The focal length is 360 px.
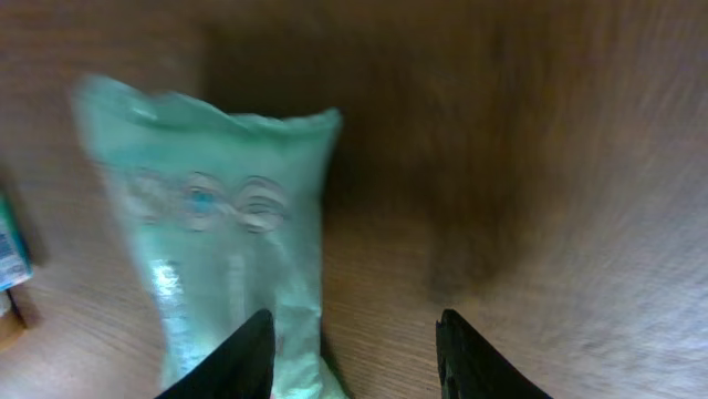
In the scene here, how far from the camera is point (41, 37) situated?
0.168 metres

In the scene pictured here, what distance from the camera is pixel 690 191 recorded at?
3.06 inches

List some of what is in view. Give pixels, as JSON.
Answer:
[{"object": "packet", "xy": [210, 211]}]

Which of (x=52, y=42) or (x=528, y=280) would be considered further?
(x=52, y=42)

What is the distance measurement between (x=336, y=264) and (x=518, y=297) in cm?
6.0

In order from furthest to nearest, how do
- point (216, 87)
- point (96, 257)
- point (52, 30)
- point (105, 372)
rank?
point (105, 372)
point (96, 257)
point (52, 30)
point (216, 87)

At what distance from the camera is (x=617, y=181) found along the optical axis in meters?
0.083

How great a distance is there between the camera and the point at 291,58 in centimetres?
11.1

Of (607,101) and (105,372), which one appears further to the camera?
(105,372)

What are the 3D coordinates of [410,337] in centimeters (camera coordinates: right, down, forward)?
(2.1, 4.9, 12.6)

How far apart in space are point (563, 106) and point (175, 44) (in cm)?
12.9

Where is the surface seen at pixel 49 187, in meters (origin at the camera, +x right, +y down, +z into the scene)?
(-0.183, -0.006, 0.216)

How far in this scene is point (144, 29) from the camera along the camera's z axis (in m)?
0.136

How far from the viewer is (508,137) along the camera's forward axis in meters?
0.091

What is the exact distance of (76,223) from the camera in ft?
0.703

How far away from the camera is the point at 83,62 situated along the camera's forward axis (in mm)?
160

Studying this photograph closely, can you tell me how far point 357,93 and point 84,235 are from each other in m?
0.204

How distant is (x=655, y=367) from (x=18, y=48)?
0.947 feet
